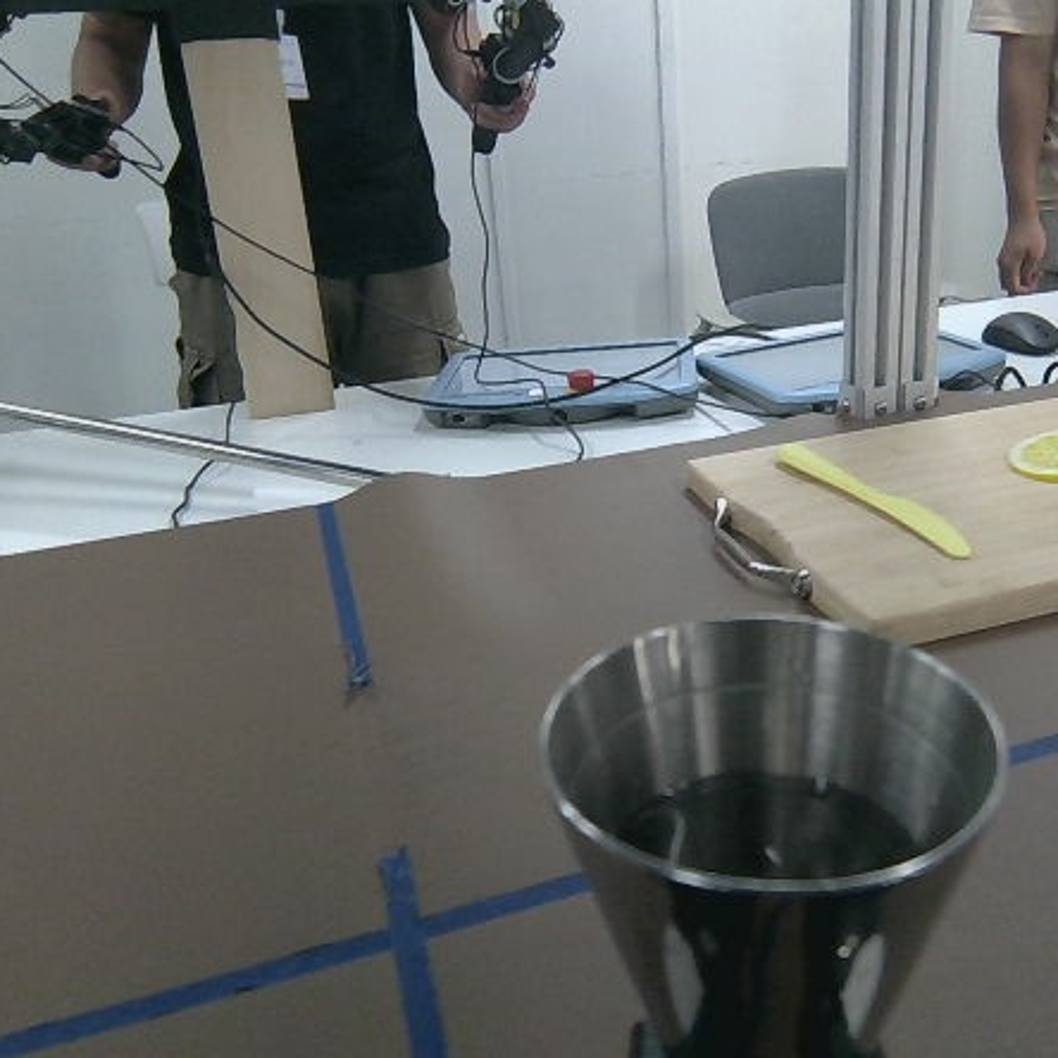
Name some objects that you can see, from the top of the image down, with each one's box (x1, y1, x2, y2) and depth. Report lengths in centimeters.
wooden plank: [183, 38, 334, 417]; 114.9 cm
gray chair: [708, 167, 846, 326]; 232.3 cm
blue gray plastic case: [698, 331, 1006, 415]; 118.8 cm
blue gray plastic case: [424, 338, 701, 429]; 121.6 cm
yellow plastic knife: [774, 443, 972, 560]; 57.6 cm

